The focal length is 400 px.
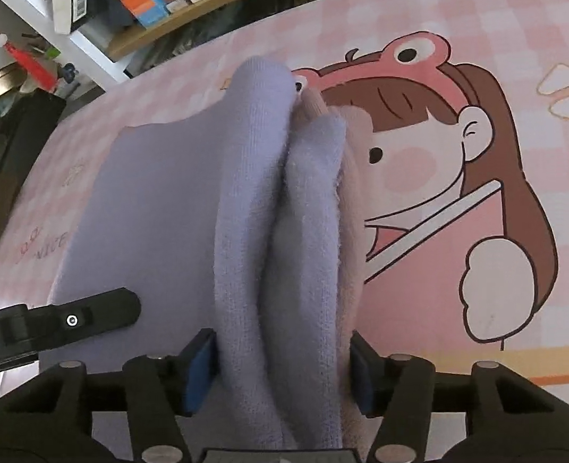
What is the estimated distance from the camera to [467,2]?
0.239 meters

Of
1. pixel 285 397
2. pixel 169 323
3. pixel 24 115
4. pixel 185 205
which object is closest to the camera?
pixel 285 397

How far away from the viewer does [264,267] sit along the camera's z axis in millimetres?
139

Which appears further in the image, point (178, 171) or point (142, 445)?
point (178, 171)

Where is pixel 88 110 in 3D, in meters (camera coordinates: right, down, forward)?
(-0.295, -0.186, 0.531)

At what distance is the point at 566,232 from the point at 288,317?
125 millimetres

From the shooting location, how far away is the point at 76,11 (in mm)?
398

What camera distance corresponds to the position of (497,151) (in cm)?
17.5

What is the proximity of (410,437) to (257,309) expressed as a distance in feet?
0.252

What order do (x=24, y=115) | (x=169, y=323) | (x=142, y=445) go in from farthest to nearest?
(x=24, y=115), (x=169, y=323), (x=142, y=445)

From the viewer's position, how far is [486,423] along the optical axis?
0.195 ft

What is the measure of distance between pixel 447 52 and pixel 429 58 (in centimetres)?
1.3

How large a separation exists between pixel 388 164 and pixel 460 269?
0.073 meters

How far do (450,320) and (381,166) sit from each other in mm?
92

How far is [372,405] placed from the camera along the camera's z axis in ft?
0.291

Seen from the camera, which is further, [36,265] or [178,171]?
[36,265]

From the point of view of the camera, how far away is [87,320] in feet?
0.531

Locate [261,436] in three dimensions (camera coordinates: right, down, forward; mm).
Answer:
(-7, 63, 111)

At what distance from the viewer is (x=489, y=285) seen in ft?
0.490

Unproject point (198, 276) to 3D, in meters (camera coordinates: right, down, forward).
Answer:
(-0.036, 0.019, 0.166)

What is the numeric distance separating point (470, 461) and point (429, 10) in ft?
0.982

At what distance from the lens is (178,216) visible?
0.192m

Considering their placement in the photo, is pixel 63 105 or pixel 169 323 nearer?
pixel 169 323
